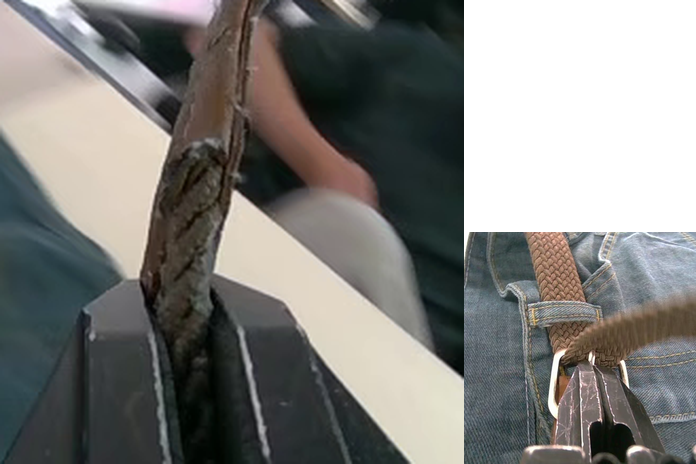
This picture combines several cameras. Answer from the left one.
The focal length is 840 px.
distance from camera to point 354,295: 62.5 centimetres.
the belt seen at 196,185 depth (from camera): 8.3 centimetres.
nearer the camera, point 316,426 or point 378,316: Point 316,426.
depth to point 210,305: 8.5 centimetres.
